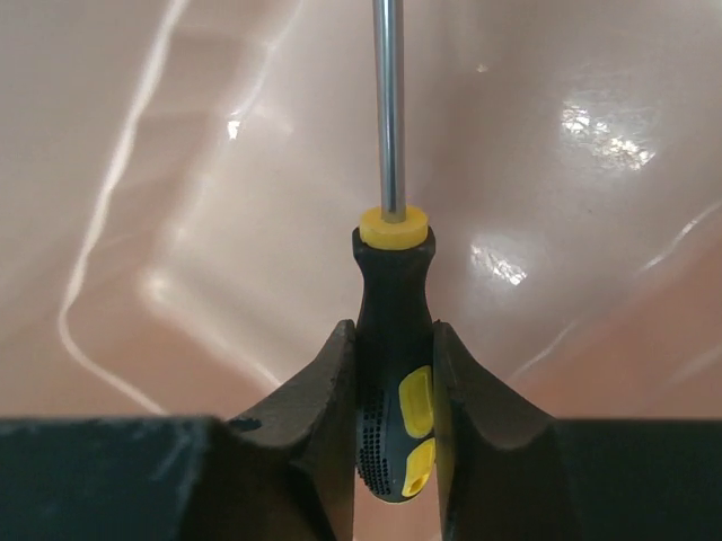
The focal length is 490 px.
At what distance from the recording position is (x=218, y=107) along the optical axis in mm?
179

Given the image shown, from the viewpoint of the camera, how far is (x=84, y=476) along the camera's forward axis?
0.03 m

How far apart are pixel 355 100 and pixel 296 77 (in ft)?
0.07

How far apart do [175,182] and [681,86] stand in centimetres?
17.8

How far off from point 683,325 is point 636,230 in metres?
0.04

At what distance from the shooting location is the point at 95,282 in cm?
20.3

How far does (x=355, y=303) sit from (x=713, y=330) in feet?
0.42

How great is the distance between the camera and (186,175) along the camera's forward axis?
7.68 inches

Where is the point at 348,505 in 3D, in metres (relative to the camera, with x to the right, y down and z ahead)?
(-0.003, 0.050, 0.103)

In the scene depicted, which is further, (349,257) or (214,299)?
(214,299)

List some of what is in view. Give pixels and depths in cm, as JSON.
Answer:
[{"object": "screwdriver", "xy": [390, 282], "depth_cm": 12.4}]

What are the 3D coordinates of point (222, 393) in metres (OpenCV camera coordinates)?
(-0.063, 0.057, 0.229)

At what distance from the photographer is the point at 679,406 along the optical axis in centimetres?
13.4

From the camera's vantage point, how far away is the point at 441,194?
0.18 m

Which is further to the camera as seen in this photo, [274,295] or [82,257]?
[274,295]

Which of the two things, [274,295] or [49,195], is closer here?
[49,195]

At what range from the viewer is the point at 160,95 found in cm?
15.6

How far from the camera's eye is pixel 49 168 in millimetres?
142
